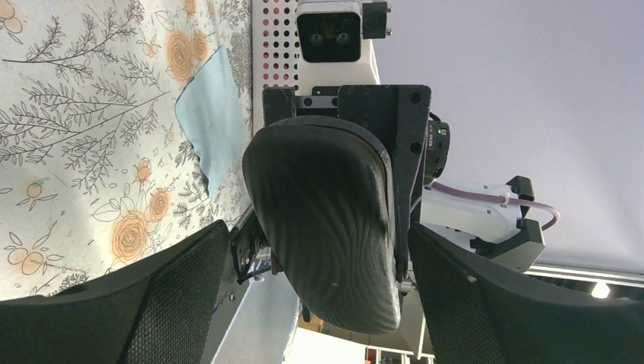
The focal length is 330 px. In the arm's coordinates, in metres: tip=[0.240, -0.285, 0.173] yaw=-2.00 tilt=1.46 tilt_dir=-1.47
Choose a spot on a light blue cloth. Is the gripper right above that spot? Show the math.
Light blue cloth: at (209, 106)
Going straight down, the gripper lands at: (5, 206)
Offset right in the picture ≈ 0.226 m
Offset up in the picture ≈ 0.028 m
Picture right, in the arm's axes = (cos(yaw), sin(yaw)) = (cos(-2.00), sin(-2.00)) = (-0.416, -0.909)
Picture up, in the arm's axes = (-sin(yaw), cos(yaw)) = (0.909, -0.416)
Move = offset right × picture right + offset up × picture up = 0.226 × (-0.416, -0.909) + 0.028 × (0.909, -0.416) = (-0.069, -0.217) m
Target = tip + move = (0.240, -0.285) + (-0.069, -0.217) = (0.171, -0.502) m
Length of the move = √((-0.069)² + (-0.217)²) = 0.228 m
Lined up (within 0.02 m)? 0.228 ≥ 0.02, so no
